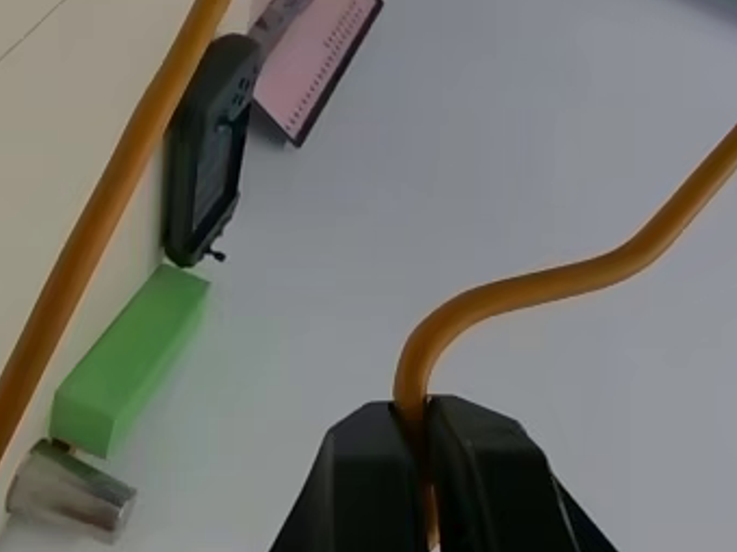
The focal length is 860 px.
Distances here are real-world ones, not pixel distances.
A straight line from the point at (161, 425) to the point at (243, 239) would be 18.9 cm long.
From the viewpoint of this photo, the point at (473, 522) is 7.1 cm away.
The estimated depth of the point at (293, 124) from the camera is 83.4 cm.
